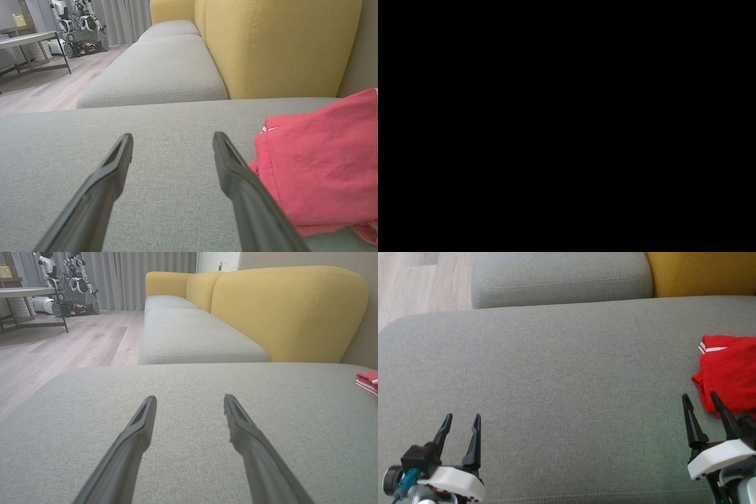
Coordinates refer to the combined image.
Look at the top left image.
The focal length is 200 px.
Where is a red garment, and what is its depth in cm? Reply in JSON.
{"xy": [340, 155], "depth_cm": 20.9}
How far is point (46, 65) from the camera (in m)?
2.852
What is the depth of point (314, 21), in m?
0.485
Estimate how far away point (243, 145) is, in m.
0.324
